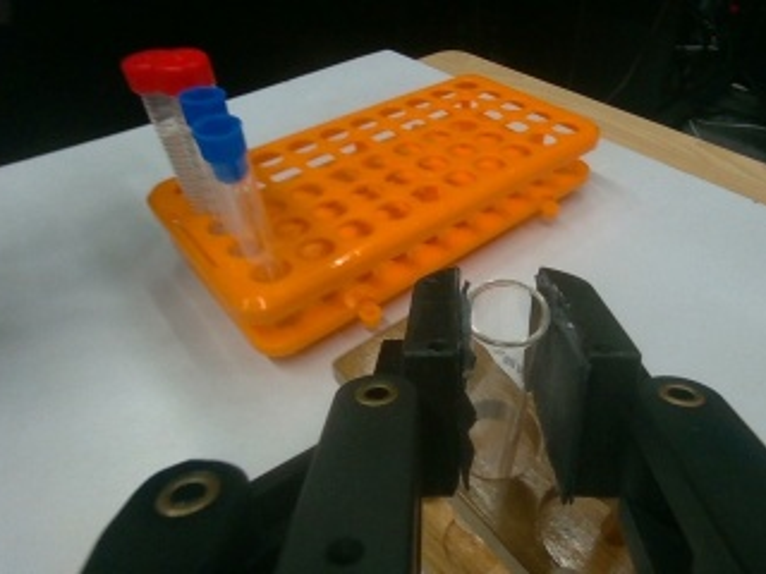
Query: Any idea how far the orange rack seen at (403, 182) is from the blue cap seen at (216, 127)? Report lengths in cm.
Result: Roughly 12.5 cm in a straight line.
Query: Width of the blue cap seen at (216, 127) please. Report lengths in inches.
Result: I'd say 0.6 in.
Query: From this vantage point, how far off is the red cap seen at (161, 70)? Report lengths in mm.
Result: I'd estimate 195 mm.
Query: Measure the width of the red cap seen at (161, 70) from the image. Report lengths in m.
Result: That'd be about 0.017 m.
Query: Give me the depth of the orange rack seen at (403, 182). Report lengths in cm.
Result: Roughly 29.1 cm.
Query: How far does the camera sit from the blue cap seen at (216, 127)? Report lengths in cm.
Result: That's 17.8 cm.
